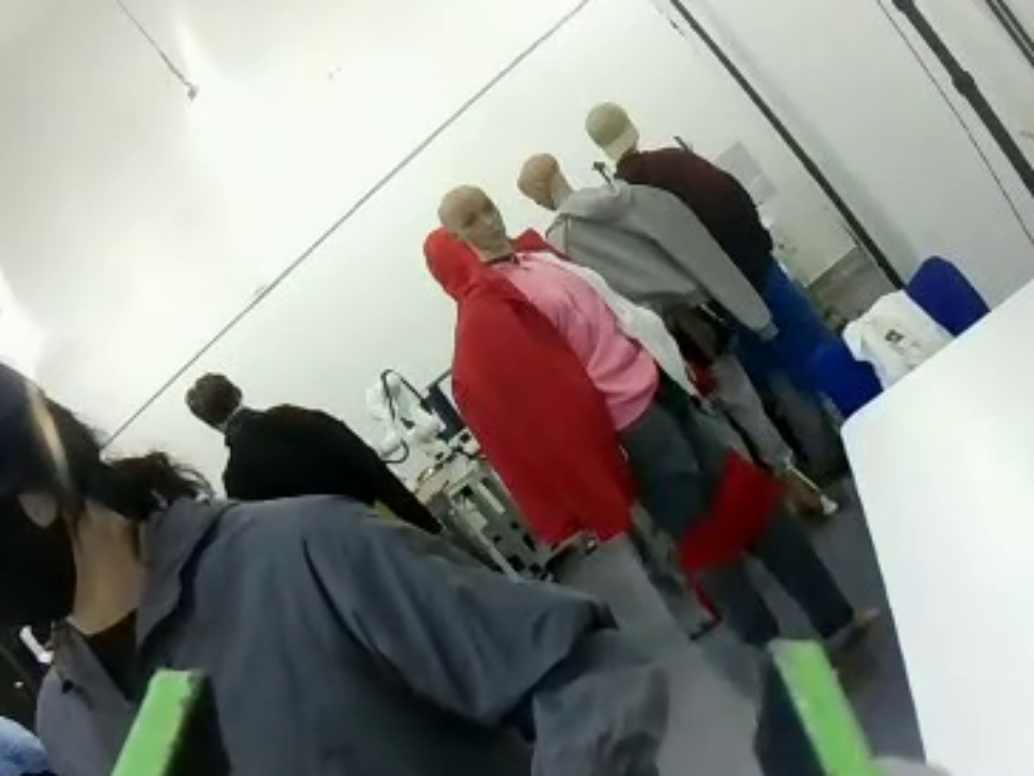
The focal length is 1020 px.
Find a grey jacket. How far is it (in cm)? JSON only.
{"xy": [637, 237], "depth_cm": 318.6}
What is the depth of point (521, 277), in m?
2.521
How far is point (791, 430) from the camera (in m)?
3.408
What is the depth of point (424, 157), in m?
4.670
